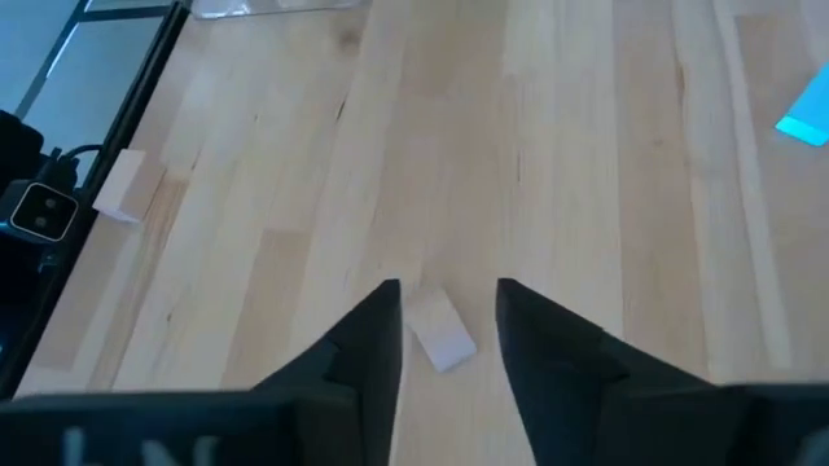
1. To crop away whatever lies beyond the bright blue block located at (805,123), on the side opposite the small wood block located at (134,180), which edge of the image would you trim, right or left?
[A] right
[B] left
A
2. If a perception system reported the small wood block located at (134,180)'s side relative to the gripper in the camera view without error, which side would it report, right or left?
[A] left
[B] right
A
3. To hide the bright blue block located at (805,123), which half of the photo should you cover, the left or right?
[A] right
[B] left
A
